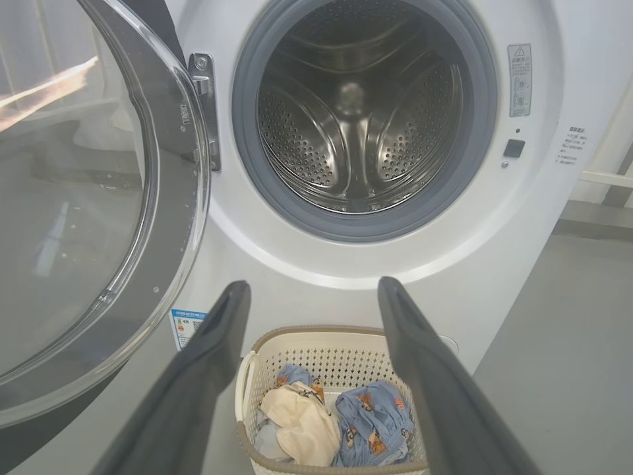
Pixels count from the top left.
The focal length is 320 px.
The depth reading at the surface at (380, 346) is 55.0 centimetres.
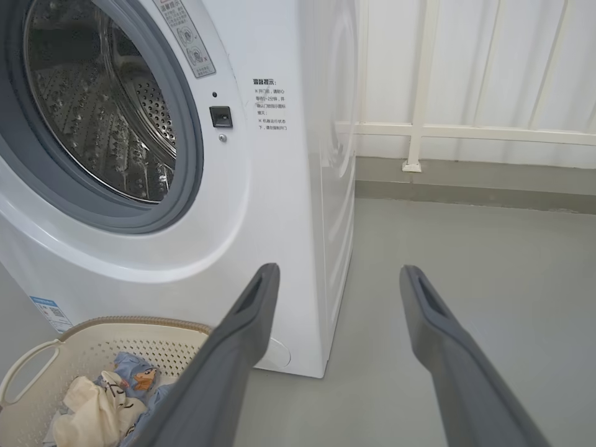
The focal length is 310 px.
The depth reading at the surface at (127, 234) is 46.7 centimetres.
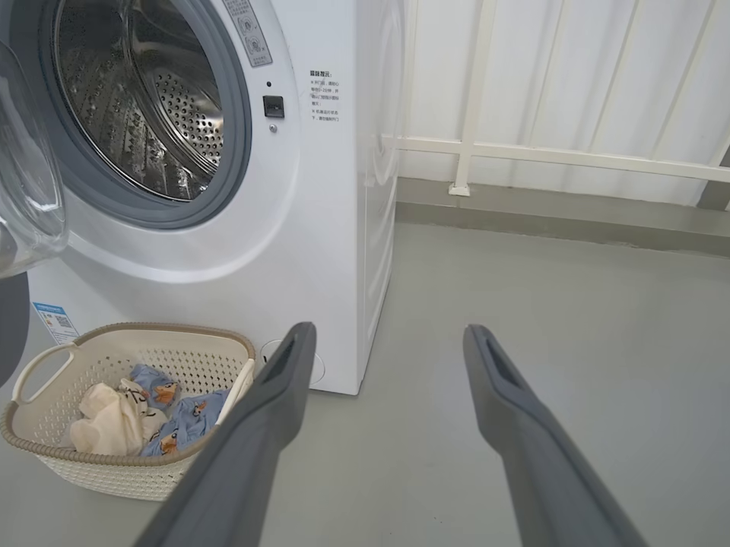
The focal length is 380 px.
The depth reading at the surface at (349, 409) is 61.1 centimetres.
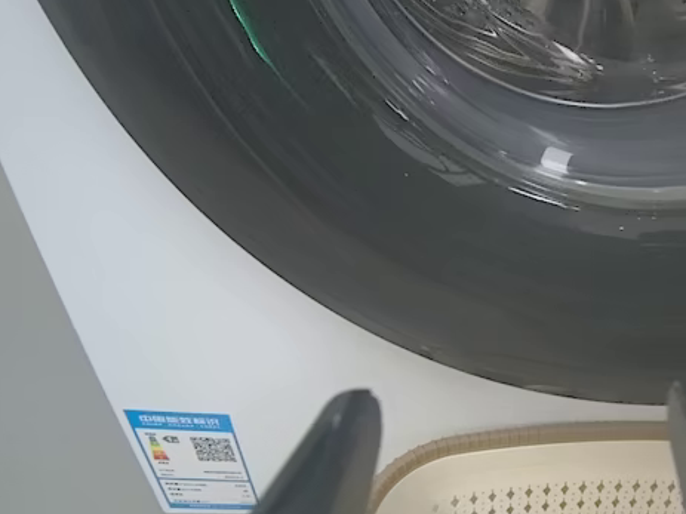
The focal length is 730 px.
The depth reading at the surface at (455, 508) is 45.8 centimetres.
